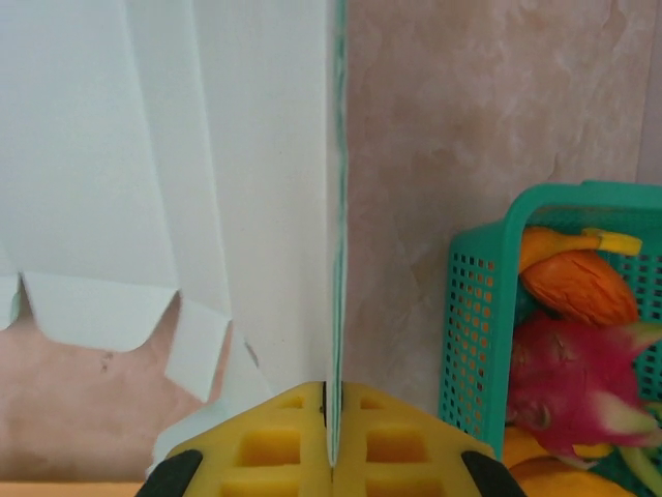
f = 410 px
How much distance separates the camera from point (414, 48)? A rough figure will do.

about 316 mm

Tell me if point (656, 332) is nearer to the camera than 700 mm.

yes

is point (468, 51) closer than 500 mm to the camera

yes

Find the distance between point (48, 389) and the camera. A rough figure will do.

about 255 mm

